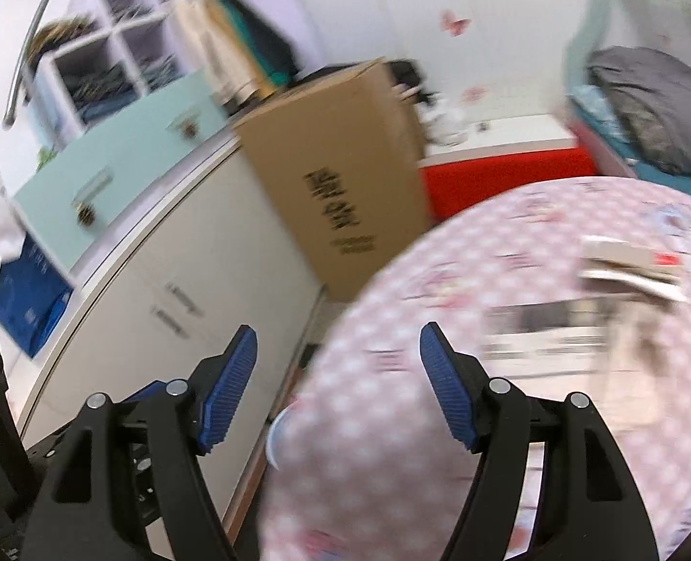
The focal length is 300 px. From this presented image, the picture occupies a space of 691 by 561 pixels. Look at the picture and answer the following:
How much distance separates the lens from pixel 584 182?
25.4cm

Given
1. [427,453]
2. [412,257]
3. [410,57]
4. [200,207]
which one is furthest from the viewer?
[410,57]

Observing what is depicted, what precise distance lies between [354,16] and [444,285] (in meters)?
1.34

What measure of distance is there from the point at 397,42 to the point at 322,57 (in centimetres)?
35.5

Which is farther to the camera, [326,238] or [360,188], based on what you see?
[326,238]

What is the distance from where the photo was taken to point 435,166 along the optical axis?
108.3cm

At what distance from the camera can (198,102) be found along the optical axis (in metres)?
0.76

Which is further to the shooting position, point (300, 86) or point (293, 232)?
point (293, 232)

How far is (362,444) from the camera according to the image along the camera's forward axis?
18.4 centimetres

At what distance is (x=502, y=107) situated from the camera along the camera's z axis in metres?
1.08

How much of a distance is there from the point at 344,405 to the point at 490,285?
15.3cm

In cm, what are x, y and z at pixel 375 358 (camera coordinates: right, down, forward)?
(2.3, 6.2, 23.0)

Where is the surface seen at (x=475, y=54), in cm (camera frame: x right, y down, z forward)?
(58.5, -96.9, 92.8)

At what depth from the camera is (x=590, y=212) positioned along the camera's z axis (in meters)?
0.23

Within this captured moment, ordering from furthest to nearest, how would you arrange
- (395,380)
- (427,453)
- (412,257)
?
(412,257) > (395,380) > (427,453)

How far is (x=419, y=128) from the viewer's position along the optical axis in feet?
3.43

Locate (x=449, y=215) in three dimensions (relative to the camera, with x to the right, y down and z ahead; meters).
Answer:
(0.458, -0.281, 1.237)

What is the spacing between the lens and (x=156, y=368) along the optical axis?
0.59 meters

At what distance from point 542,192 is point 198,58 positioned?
3.465 ft

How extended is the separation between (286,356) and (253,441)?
13.42 inches

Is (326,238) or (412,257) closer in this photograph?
(412,257)

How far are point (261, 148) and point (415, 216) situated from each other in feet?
1.67

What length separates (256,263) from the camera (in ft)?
3.06
